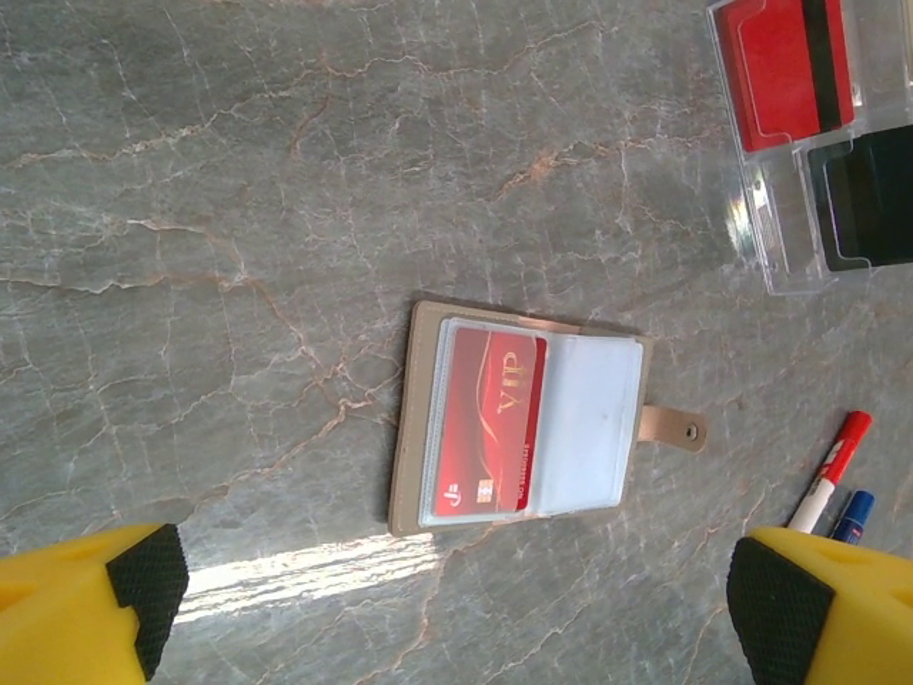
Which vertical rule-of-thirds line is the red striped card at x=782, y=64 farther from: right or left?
left
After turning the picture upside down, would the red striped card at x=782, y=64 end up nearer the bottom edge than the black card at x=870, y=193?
yes
